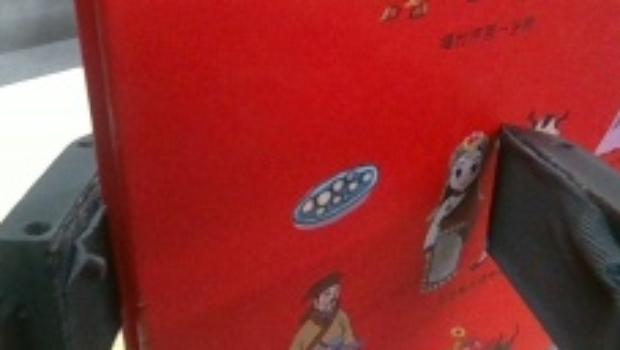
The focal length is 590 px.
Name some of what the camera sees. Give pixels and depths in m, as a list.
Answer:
- book (331, 53): 0.070 m

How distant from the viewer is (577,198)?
0.077 m

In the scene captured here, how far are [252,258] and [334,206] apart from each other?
14 millimetres

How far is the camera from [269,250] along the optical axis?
0.263 feet

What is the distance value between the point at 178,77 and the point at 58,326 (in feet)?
0.101

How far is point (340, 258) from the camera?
0.090m

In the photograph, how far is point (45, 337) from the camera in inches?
2.56

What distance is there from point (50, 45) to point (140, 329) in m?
1.779

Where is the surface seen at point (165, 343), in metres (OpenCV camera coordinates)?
(-0.019, 0.022, 0.078)

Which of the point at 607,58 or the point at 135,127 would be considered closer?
the point at 135,127

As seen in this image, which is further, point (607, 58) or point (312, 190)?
point (607, 58)

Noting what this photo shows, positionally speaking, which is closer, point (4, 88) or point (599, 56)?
point (599, 56)

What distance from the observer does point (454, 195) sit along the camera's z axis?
3.92 inches

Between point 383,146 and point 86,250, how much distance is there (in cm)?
4.1

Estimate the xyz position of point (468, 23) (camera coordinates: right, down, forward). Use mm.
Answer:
(21, -21, 81)

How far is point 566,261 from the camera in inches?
3.14

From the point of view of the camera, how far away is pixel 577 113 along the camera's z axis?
0.110m

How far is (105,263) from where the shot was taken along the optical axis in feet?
0.232
